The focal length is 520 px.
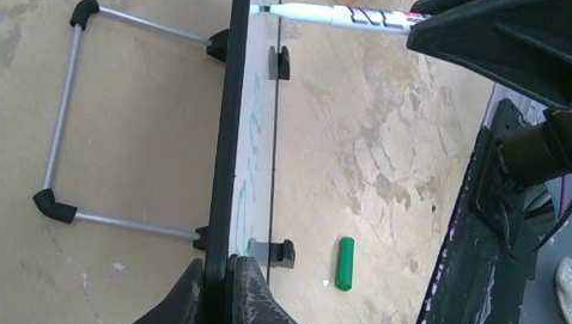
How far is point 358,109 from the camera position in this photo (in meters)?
0.496

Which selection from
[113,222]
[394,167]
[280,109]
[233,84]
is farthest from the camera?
[394,167]

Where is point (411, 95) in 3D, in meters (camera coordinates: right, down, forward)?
(0.132, -0.071, 0.559)

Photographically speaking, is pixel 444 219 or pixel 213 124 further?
pixel 444 219

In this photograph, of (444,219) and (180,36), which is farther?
(444,219)

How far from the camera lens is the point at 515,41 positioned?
0.772ft

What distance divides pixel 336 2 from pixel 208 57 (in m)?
0.191

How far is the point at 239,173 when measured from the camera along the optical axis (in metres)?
0.152

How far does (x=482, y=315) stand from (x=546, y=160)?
0.592 ft

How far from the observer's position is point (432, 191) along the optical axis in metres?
0.522

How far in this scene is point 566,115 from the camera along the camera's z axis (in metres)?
0.525

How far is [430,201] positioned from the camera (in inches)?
20.28

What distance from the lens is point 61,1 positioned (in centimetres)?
34.1

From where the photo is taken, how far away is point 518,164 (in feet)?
1.883

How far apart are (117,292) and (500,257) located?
40.3 cm

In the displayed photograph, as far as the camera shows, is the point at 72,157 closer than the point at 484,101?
Yes

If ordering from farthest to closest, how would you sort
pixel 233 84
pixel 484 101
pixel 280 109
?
1. pixel 484 101
2. pixel 280 109
3. pixel 233 84

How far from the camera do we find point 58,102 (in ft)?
1.031

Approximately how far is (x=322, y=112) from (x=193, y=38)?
0.133 meters

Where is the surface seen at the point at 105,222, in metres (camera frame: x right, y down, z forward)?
(-0.110, 0.037, 0.304)

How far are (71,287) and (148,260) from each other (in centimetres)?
5.0

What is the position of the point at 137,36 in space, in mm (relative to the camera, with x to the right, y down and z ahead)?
(-108, -91, 369)

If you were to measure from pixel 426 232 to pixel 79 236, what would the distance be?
1.066ft
